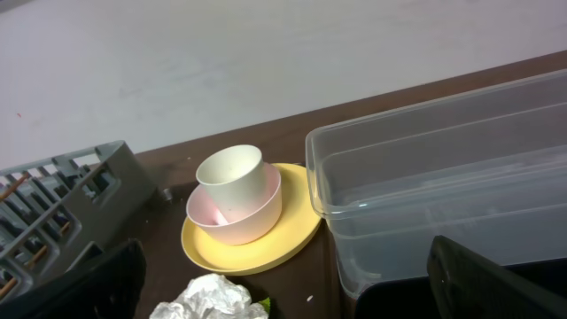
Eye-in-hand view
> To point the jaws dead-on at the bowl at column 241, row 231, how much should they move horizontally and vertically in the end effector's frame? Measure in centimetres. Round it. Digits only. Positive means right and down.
-4, 13
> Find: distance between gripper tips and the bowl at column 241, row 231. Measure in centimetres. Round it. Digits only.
23
